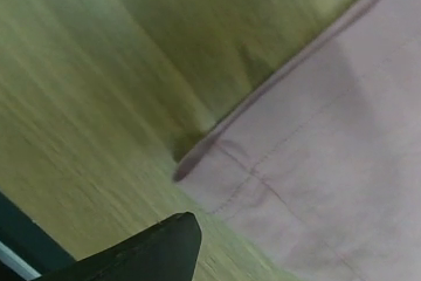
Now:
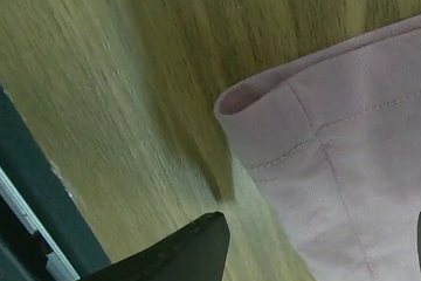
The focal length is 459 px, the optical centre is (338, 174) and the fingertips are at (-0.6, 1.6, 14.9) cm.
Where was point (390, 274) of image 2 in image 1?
[367, 264]
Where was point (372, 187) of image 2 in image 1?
[316, 198]
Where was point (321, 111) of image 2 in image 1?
[249, 155]
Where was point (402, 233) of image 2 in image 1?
[361, 226]
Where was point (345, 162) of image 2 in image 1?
[285, 185]
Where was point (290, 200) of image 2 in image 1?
[256, 228]
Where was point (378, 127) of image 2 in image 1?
[297, 151]
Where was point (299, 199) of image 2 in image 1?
[263, 225]
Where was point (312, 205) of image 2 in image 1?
[274, 227]
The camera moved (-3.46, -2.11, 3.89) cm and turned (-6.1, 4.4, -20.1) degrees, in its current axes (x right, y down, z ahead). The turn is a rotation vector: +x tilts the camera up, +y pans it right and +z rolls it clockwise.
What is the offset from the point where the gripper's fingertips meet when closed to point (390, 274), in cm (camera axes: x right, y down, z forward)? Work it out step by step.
In image 1: (367, 264)
Lens distortion: small
Corrected for the turn = (367, 264) rotated by (6.1, -4.4, 20.1) degrees = (308, 213)
Shift in x = 308 - 390 = -82 px
Pixels from centre = 308 - 338 = -30 px
Depth = (focal length * move right - pixels from centre * move ahead) / shift = (459 * (-3.46) - (-30) * 3.89) / (-82) = (-1588.14 - (-116.7)) / (-82) = -1471.44 / (-82) = 17.9 cm
Right of the camera = (x - centre x) * depth / focal length = (390 - 338) * 17.9 / 459 = 2.0 cm
Down from the camera = (y - centre y) * depth / focal length = (274 - 174) * 17.9 / 459 = 3.9 cm
From the fingertips = (right, down, depth) - fingertips = (2.0, 3.9, 17.9) - (-0.6, 1.6, 14.9) = (2.6, 2.3, 3.0) cm
Between the fingers? no
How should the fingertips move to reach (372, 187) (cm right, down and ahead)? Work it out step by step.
In image 1: (316, 198)
Lens distortion: small
Corrected for the turn = (316, 198) rotated by (6.1, -4.4, 20.1) degrees = (283, 135)
Shift in x = 283 - 372 = -89 px
Pixels from centre = 283 - 338 = -55 px
Depth = (focal length * move right - pixels from centre * move ahead) / shift = (459 * (-3.46) - (-55) * 3.89) / (-89) = (-1588.14 - (-213.95)) / (-89) = -1374.19 / (-89) = 15.4 cm
Right of the camera = (x - centre x) * depth / focal length = (372 - 338) * 15.4 / 459 = 1.1 cm
Down from the camera = (y - centre y) * depth / focal length = (187 - 174) * 15.4 / 459 = 0.4 cm
From the fingertips = (right, down, depth) - fingertips = (1.1, 0.4, 15.4) - (-0.6, 1.6, 14.9) = (1.7, -1.2, 0.5) cm
Between the fingers? maybe
